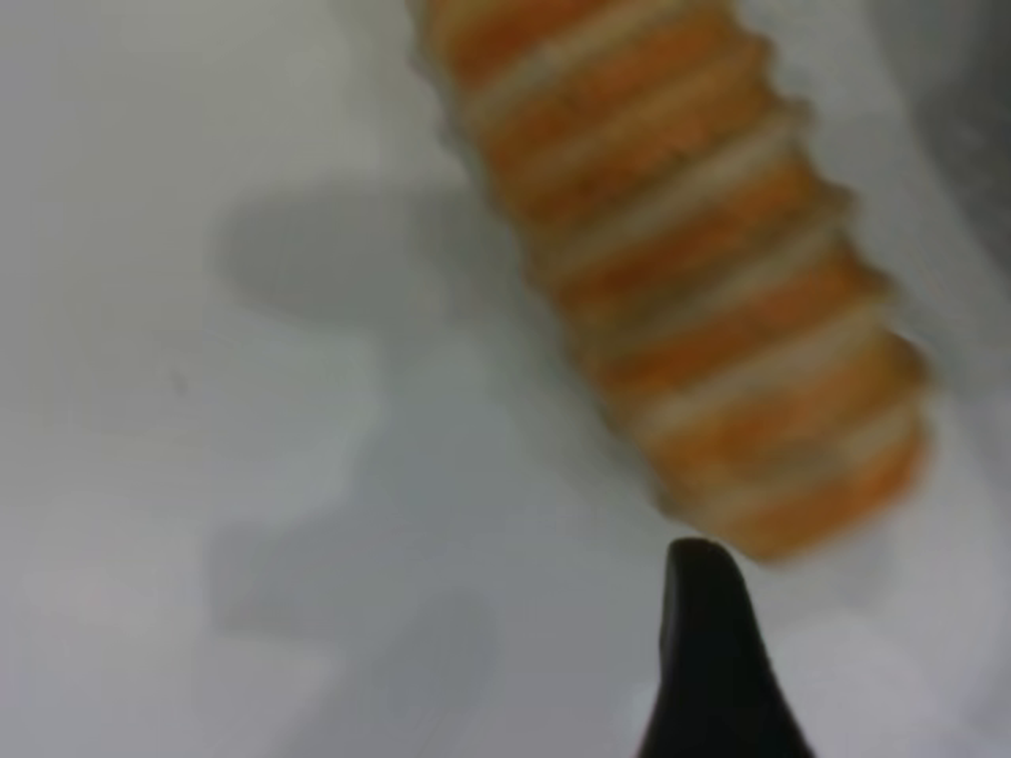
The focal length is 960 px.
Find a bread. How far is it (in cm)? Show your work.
Pixel: (714, 292)
Opposite edges: (555, 305), (817, 174)
Size in the image = sqrt((817 - 555)**2 + (305 - 174)**2) = 293 px
Actual size ~ 5.8 cm
Depth = focal length * actual size / size in the image = 960 * 5.8 / 293 = 19.0 cm
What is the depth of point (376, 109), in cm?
21.7
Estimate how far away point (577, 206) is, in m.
0.187
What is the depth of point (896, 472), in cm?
19.2
